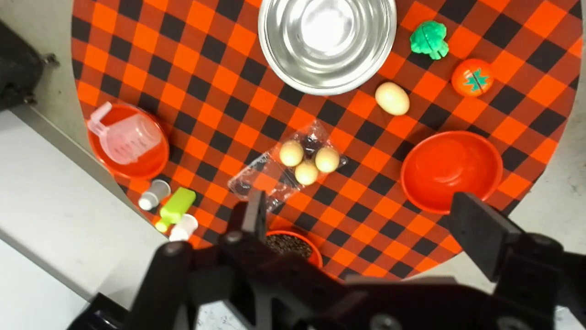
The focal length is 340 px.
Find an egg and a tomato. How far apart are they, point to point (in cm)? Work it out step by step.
Egg: at (392, 99), depth ≈ 55.1 cm
Tomato: at (472, 78), depth ≈ 52.1 cm
Gap in the image plane ≈ 11.8 cm
Depth gap = 55.1 − 52.1 = 3.0 cm
Straight-line distance = √(gap in the image plane² + depth gap²) = √(11.8² + 3.0²) = 12.2 cm
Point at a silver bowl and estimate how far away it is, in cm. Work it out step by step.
Position in the image: (328, 50)
Edge pixels: (261, 48), (392, 48)
Apparent size = 392 − 261 = 131 px
Physical size ≈ 19.7 cm
Depth = focal length × physical size ÷ apparent size = 340 × 19.7 ÷ 131 = 51.1 cm
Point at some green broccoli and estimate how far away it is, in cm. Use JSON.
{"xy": [430, 40], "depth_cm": 49.9}
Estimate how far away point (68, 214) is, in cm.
148.0
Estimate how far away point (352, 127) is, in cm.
62.7
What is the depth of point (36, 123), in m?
1.596
